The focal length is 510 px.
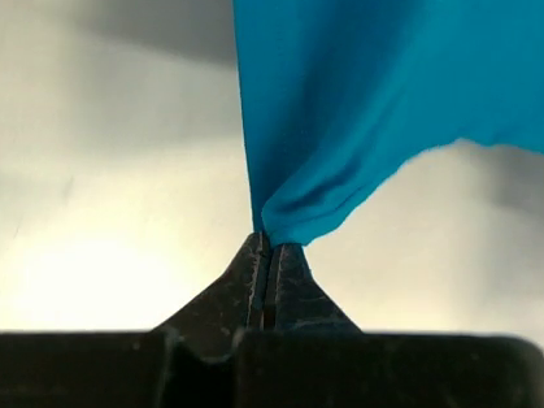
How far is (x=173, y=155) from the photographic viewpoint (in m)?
0.261

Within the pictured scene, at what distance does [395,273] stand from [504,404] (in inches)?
14.10

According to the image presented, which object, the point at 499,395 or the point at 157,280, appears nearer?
the point at 499,395

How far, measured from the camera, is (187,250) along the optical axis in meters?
0.278

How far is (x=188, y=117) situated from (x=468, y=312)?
319mm

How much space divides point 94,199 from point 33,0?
0.293 feet

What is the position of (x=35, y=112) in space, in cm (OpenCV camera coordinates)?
(-10.1, -3.9, 22.1)

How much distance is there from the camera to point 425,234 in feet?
1.278

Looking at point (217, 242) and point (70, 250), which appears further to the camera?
point (217, 242)

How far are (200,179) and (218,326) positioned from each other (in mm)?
194

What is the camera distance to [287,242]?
0.452 feet

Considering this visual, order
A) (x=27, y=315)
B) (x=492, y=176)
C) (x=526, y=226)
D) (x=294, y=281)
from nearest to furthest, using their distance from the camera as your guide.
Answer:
(x=294, y=281), (x=27, y=315), (x=492, y=176), (x=526, y=226)

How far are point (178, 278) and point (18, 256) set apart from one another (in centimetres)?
8.0

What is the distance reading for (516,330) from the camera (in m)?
0.507

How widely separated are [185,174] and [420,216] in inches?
7.71

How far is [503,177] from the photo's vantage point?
0.433m

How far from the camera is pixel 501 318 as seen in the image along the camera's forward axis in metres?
0.486

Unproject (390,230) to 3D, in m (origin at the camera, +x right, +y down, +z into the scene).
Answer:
(0.085, 0.019, 0.365)

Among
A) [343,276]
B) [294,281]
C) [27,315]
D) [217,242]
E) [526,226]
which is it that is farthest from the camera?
[526,226]

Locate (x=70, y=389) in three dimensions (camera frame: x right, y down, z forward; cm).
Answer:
(-1.3, 1.2, 3.4)

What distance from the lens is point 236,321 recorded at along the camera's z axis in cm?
8.5

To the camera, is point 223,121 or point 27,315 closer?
point 27,315

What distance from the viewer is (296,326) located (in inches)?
3.23
